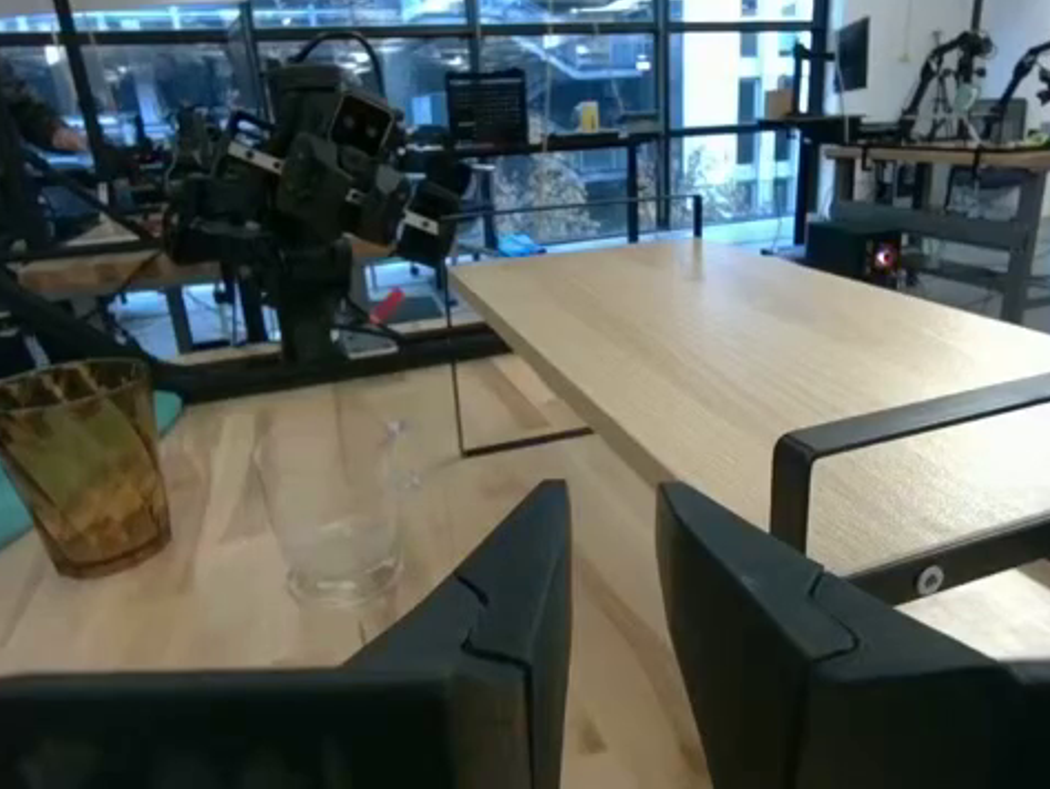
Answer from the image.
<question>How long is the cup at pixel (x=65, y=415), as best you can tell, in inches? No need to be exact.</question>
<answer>About 5 in.</answer>
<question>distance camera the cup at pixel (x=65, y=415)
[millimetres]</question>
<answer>Estimated at 385 mm.</answer>
